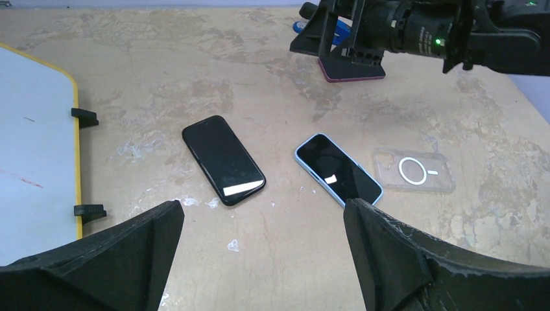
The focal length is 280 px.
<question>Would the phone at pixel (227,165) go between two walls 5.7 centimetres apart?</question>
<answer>no</answer>
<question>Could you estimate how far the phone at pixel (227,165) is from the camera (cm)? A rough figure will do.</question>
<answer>around 43 centimetres</answer>
